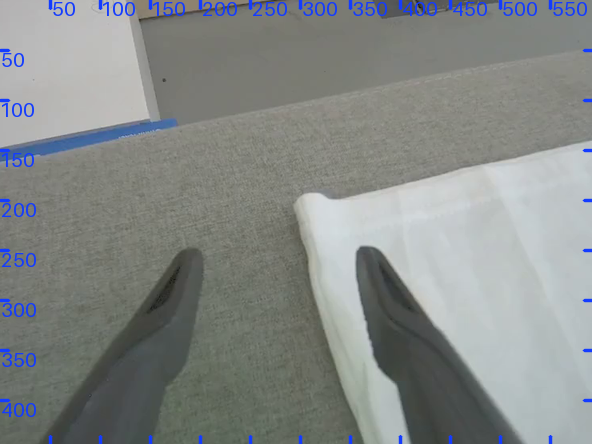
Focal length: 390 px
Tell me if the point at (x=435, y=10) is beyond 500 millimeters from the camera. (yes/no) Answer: yes
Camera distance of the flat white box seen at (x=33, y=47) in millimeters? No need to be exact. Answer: ~416 millimeters
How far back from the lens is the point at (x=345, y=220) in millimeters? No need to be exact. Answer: ~157 millimeters
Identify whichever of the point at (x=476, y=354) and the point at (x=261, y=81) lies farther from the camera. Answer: the point at (x=261, y=81)
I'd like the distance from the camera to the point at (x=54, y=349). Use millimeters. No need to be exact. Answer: ~129 millimeters
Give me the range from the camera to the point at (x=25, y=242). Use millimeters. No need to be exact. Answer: ~143 millimeters
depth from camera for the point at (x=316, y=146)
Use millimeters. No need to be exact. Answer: ~176 millimeters
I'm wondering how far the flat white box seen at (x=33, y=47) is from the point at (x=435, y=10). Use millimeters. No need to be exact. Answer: ~628 millimeters
